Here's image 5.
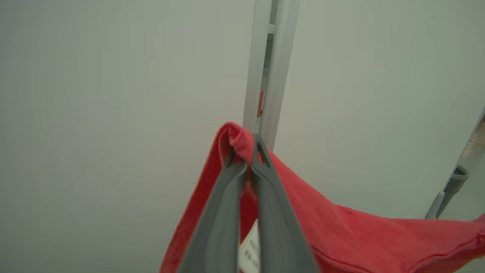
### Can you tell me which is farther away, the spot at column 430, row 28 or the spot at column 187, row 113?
the spot at column 430, row 28

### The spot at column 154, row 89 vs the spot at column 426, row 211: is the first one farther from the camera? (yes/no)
no

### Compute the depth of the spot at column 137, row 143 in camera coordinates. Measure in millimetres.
327 mm

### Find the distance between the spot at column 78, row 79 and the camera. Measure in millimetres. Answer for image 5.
269 mm

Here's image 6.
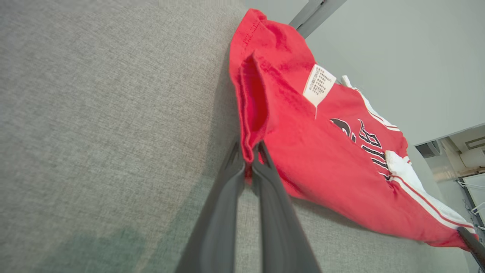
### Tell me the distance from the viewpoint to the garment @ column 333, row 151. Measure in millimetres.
183 mm

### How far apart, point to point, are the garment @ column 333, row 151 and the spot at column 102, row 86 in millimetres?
198 mm

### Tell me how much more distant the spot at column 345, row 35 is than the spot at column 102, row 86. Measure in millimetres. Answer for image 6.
451 mm

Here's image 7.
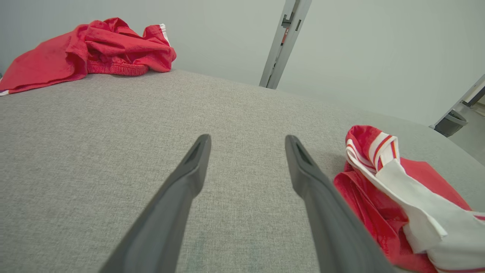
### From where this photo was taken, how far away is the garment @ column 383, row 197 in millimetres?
202 mm

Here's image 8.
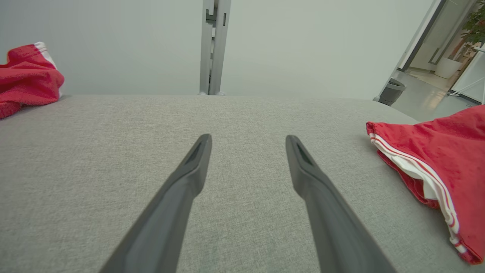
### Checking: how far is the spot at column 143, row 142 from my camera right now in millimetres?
225 mm

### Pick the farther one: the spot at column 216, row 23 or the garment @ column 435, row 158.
the spot at column 216, row 23

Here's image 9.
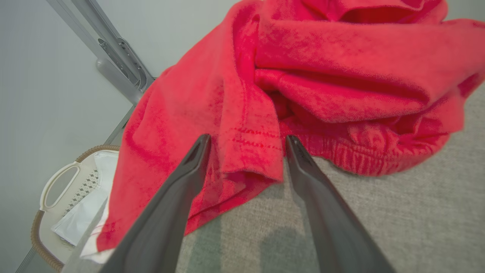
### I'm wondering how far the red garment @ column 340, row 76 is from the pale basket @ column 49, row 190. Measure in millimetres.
633 mm

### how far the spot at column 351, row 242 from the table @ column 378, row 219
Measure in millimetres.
42 mm

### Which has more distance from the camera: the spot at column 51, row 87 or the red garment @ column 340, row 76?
the spot at column 51, row 87

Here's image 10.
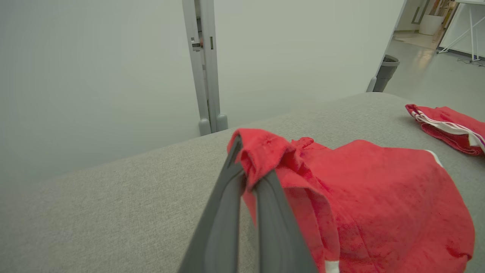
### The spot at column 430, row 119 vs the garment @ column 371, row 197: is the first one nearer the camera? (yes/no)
no

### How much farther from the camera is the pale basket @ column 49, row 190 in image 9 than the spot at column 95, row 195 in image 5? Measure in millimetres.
80 mm

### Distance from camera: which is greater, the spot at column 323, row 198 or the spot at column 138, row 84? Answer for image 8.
the spot at column 138, row 84

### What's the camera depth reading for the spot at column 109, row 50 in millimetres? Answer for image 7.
296 mm

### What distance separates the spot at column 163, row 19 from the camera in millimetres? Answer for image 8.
504 mm

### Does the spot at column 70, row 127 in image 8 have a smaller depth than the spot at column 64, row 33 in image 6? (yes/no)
no

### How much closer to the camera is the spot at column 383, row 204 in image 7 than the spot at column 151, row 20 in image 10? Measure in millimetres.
234 mm

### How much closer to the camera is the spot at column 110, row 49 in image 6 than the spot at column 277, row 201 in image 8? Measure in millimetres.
68 mm

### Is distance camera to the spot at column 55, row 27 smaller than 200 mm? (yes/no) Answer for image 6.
yes

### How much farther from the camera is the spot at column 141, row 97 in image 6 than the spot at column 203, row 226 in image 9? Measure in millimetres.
21 mm

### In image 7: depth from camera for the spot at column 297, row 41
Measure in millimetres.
645 mm

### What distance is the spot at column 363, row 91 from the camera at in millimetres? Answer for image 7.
793 mm

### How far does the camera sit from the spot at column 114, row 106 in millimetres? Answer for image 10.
496 mm

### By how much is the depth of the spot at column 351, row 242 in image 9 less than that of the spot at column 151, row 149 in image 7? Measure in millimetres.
158 mm

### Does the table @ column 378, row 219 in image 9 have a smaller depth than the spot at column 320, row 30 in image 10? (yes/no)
yes

